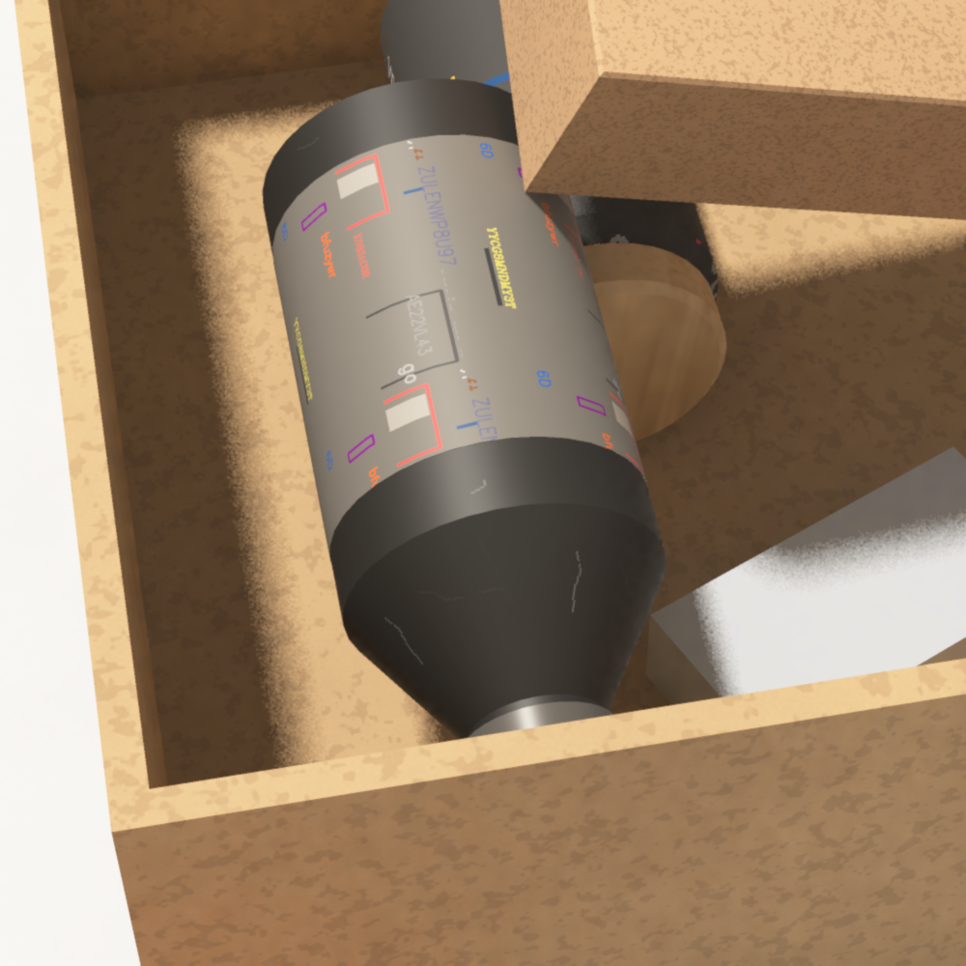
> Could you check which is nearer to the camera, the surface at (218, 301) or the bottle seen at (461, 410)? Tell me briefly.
Should be the bottle seen at (461, 410).
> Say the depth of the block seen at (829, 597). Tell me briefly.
Looks like 22.3 inches.
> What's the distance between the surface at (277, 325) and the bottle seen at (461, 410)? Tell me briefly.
roughly 6.3 inches
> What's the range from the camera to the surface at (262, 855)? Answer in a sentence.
Its depth is about 17.1 inches.
